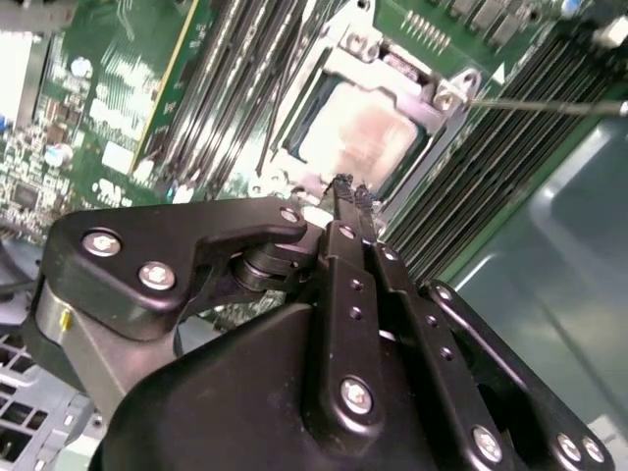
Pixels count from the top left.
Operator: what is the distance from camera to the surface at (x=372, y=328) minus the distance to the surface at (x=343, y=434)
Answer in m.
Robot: 0.023 metres
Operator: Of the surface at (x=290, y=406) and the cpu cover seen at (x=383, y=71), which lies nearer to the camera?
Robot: the surface at (x=290, y=406)
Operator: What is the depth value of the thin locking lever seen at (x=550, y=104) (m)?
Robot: 0.170 metres
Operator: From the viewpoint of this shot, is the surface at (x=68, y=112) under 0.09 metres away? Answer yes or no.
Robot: no
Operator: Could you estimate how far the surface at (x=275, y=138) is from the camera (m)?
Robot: 0.180 metres
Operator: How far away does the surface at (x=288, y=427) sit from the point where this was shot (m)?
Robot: 0.060 metres
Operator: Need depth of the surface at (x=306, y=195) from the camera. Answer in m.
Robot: 0.191 metres
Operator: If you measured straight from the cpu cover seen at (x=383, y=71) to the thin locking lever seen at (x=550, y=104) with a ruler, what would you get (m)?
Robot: 0.077 metres
